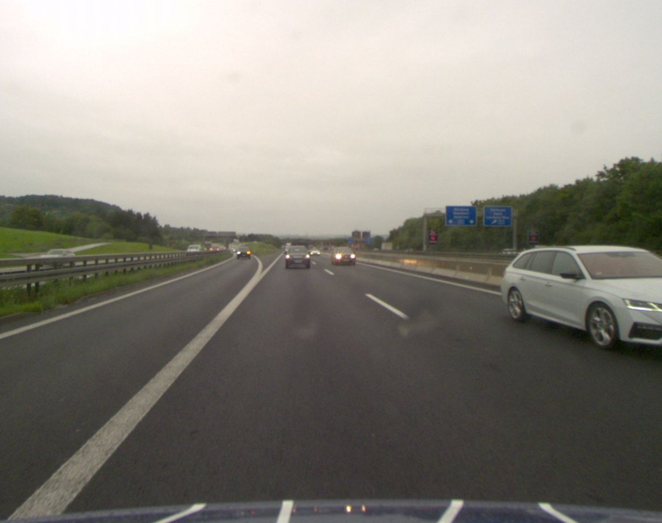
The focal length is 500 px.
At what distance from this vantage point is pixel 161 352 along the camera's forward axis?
8.02 metres

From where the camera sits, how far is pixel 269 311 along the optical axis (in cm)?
1282

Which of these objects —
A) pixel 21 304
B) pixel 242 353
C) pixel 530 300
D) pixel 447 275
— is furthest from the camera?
pixel 447 275

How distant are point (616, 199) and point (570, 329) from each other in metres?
77.7

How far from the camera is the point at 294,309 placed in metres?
12.9

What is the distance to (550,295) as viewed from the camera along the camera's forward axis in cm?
873

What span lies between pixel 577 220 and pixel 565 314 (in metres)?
81.1

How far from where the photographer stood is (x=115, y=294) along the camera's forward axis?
18.1 m

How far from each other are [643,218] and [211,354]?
66358 mm

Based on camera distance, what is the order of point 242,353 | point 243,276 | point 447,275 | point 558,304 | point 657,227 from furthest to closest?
1. point 657,227
2. point 243,276
3. point 447,275
4. point 558,304
5. point 242,353

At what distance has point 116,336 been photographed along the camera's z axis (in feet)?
30.7

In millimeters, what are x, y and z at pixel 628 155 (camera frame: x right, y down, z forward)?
(43403, -15754, 78015)

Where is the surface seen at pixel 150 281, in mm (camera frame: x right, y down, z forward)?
(-8884, 966, 23649)

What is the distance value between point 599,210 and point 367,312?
76341 millimetres

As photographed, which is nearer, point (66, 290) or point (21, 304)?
point (21, 304)

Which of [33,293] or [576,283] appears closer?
[576,283]

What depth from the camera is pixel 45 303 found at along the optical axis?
1363 centimetres

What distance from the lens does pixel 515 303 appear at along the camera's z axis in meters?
10.0

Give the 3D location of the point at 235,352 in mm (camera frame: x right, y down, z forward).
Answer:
(-1577, 1445, 7976)

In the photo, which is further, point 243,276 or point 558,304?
point 243,276

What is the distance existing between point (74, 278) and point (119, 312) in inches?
208

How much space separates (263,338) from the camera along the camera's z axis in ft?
29.9

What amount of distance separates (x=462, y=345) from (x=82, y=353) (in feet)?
20.4
